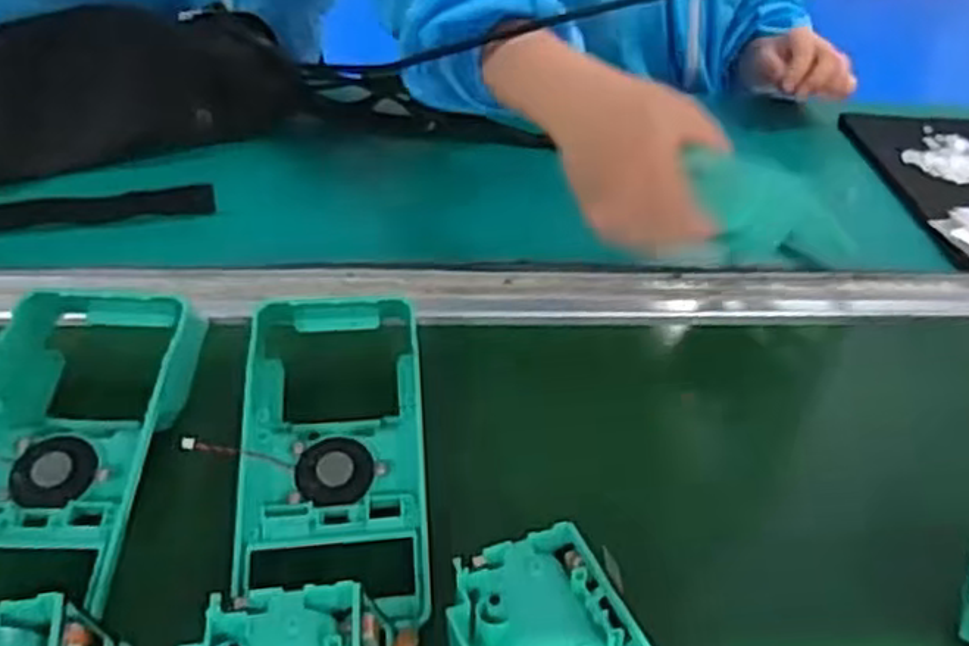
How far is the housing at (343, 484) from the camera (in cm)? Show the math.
Endpoints: (397, 300), (395, 629)
Physical size ≈ 15.7 cm
Size in pixels = √((397 - 395)² + (629 - 300)²) = 329 px
Focal length ≈ 950 px
Depth = focal length × physical size / size in pixels = 950 × 15.7 / 329 = 45.3 cm
